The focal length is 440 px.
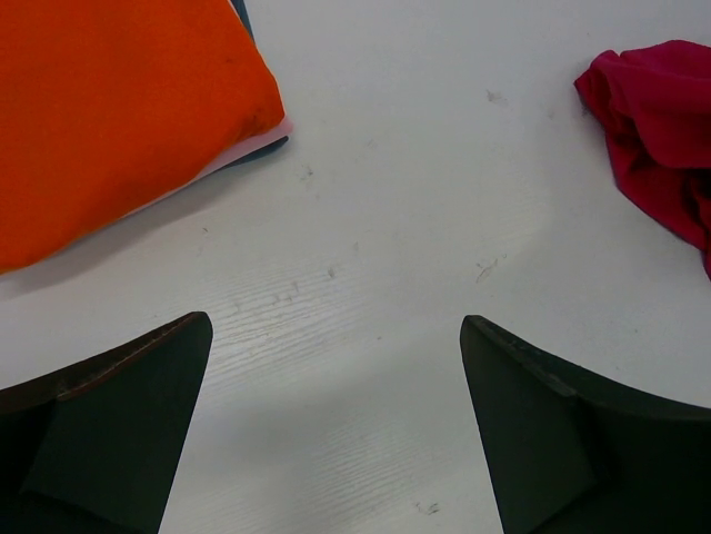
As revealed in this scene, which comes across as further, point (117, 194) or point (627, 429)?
point (117, 194)

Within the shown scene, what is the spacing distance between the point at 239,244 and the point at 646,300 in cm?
35.7

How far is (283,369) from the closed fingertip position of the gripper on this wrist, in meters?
0.186

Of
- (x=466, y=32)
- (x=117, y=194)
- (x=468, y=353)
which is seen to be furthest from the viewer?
(x=466, y=32)

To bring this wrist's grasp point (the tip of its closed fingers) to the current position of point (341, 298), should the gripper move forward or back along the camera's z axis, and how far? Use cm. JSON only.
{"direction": "forward", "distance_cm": 19.1}

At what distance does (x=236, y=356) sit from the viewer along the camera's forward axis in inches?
12.52

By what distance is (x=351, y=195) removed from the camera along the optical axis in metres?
0.360

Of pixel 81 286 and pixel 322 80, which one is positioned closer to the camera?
pixel 81 286

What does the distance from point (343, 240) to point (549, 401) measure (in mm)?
275

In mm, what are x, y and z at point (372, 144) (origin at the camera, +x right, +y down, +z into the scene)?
(19, -112, 373)

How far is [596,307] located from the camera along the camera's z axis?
37.4 cm

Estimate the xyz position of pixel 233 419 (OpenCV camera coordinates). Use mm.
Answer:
(-83, 104, 309)

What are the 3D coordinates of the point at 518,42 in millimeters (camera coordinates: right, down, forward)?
(165, -228, 424)

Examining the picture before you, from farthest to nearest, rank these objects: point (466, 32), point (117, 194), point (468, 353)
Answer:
point (466, 32) > point (117, 194) > point (468, 353)

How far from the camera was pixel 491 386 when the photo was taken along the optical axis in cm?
11.9

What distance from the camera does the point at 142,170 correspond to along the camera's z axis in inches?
10.59

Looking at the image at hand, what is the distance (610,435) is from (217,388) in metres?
0.287

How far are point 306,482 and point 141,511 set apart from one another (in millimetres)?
224

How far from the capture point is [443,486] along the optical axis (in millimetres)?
322

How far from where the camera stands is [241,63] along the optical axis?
0.284 meters

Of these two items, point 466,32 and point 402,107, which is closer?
point 402,107

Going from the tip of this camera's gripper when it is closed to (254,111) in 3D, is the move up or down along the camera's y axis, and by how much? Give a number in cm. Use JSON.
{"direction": "up", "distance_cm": 12.5}

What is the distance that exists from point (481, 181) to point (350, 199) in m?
0.120

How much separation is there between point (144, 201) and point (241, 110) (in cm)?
8.8

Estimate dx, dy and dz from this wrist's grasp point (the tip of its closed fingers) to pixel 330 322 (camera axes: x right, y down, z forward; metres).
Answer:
(-0.010, 0.020, 0.186)

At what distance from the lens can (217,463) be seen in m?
0.301

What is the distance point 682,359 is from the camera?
0.377m
